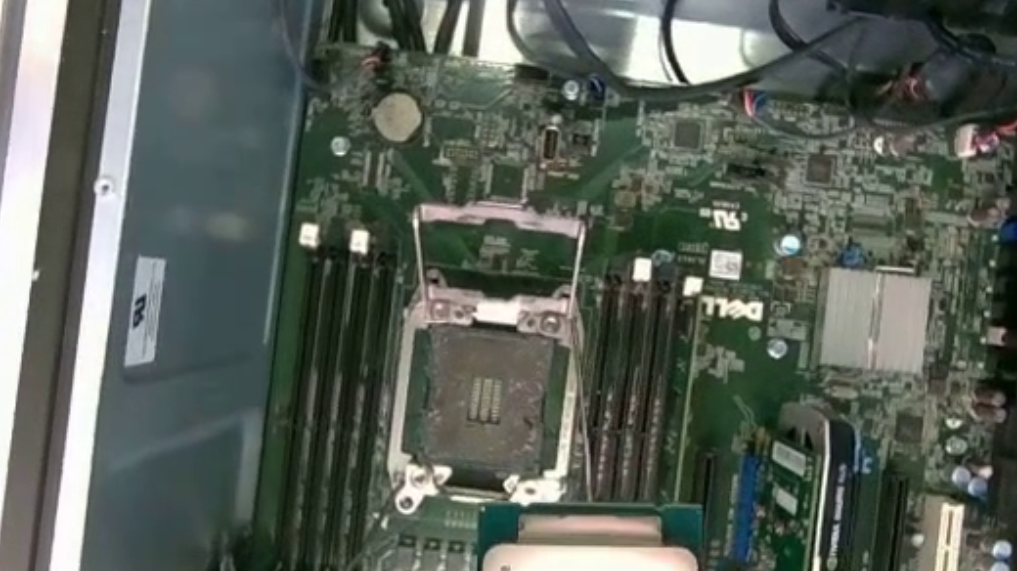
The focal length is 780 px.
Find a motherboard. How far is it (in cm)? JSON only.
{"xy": [562, 290], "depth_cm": 33.0}
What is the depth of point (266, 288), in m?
0.317
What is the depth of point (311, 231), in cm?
31.1
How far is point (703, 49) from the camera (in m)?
0.345
